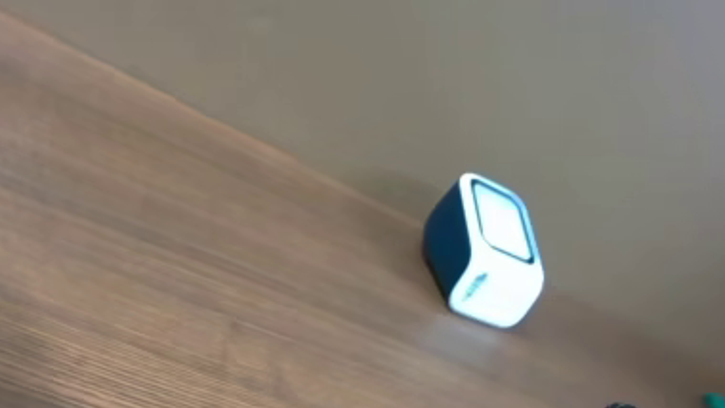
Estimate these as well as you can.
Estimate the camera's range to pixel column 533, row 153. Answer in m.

0.683 m

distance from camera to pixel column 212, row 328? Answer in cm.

37.1 cm

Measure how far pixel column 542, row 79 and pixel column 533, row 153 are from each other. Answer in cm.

8.3 cm

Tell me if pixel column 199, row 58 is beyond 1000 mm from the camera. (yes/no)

no

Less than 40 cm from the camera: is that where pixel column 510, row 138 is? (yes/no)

no

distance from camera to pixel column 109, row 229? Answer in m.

0.388 m

